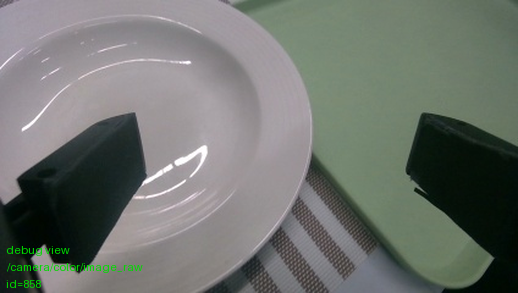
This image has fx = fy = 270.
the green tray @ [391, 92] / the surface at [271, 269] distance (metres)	0.179
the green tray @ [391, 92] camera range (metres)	0.231
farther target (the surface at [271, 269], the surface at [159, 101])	surface at [159, 101]
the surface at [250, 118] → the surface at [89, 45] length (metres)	0.121
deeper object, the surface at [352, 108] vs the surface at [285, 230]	surface at [352, 108]
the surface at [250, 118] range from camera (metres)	0.176
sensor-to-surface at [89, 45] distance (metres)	0.181
